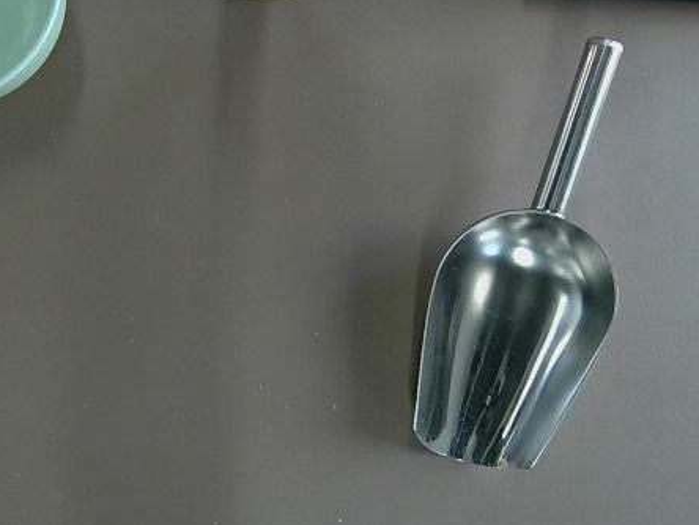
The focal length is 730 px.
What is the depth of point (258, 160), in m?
0.42
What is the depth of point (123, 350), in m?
0.41
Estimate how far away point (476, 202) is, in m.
0.42
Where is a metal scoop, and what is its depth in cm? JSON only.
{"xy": [523, 292], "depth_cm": 39.7}
